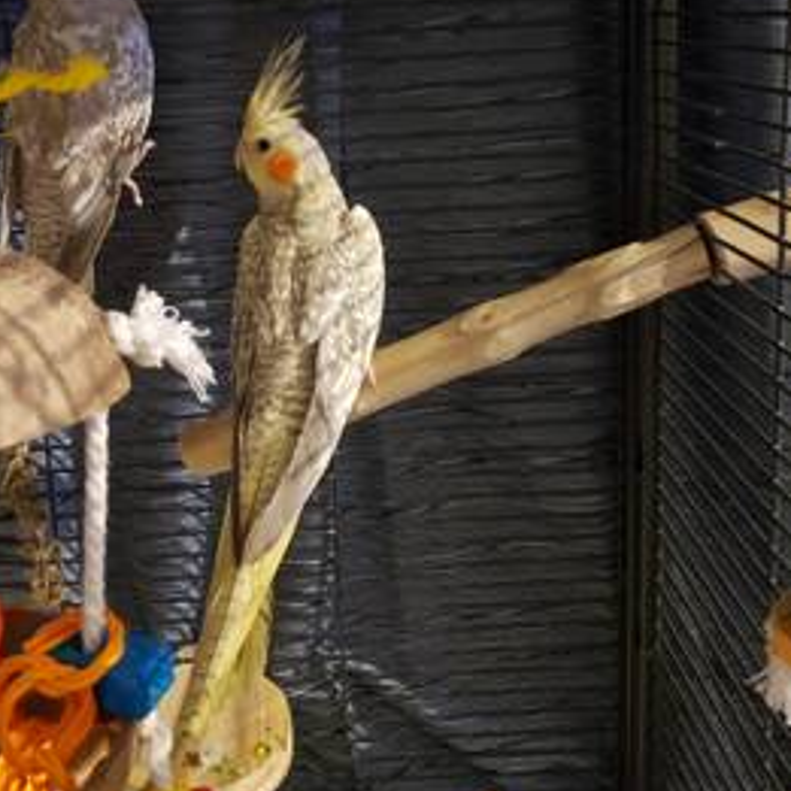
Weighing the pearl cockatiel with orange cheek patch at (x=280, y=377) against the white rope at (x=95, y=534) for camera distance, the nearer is the white rope.
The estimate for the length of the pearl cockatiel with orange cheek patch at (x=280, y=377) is 28.8 centimetres.
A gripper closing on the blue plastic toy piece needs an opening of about 2.5 centimetres.
